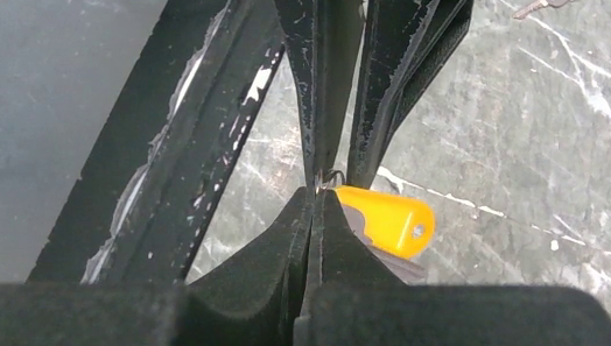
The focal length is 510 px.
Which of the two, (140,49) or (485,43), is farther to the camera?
(140,49)

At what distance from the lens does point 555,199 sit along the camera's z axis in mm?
380

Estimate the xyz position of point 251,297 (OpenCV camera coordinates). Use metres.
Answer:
(-0.008, 0.018, 0.075)

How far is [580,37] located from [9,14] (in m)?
0.52

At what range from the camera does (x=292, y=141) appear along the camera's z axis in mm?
420

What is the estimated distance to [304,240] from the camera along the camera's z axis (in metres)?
0.10

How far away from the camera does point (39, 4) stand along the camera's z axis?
0.48 meters

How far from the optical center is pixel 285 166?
41.6cm

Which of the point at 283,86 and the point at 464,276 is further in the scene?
the point at 283,86

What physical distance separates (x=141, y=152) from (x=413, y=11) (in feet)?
1.13

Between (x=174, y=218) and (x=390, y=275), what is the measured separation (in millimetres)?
353

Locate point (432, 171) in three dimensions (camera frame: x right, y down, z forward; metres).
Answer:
(0.101, -0.001, 0.398)

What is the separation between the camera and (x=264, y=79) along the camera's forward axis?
1.429 feet

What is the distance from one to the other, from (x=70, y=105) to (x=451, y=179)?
33.2cm

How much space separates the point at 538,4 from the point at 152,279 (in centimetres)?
39.3

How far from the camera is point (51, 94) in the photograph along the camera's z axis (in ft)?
1.50

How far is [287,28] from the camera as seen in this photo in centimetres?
14.4

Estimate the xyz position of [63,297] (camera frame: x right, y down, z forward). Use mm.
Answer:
(-16, 8, 35)

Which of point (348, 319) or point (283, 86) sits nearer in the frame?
point (348, 319)

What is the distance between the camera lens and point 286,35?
0.477 feet

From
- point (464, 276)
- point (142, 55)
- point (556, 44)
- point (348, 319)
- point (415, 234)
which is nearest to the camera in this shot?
point (348, 319)

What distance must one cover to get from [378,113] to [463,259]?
0.27 metres

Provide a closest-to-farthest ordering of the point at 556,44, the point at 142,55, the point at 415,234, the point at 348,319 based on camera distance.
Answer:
the point at 348,319, the point at 415,234, the point at 556,44, the point at 142,55
